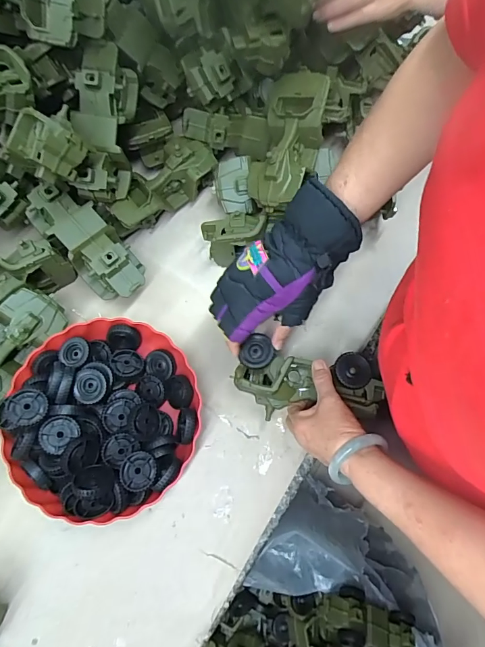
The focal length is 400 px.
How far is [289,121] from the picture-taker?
523 mm

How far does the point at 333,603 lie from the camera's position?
2.300ft

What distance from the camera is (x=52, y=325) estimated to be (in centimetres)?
53.3

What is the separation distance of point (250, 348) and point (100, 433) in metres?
0.21

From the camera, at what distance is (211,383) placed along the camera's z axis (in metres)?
0.54

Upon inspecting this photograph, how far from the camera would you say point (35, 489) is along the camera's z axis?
479mm

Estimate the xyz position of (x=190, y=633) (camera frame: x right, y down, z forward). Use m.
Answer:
(-0.061, 0.361, 0.461)

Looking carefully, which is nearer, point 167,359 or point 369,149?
point 369,149

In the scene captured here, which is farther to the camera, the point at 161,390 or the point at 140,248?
the point at 140,248

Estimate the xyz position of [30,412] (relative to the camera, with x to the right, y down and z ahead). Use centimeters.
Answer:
(-25.1, 10.6, 46.7)

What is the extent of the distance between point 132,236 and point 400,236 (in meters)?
0.41

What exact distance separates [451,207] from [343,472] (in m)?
0.28

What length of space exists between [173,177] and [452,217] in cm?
46.7

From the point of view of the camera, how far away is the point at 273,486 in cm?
50.8

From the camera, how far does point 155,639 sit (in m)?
0.46

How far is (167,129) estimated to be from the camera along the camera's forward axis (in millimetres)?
600

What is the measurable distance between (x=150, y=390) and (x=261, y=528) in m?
0.22

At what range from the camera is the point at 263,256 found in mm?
420

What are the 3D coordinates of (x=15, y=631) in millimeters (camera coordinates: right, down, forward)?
(-271, 367, 473)

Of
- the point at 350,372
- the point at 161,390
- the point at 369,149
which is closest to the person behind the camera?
the point at 369,149

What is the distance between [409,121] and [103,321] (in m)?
0.42

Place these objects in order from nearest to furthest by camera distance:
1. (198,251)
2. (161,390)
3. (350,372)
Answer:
(350,372) < (161,390) < (198,251)
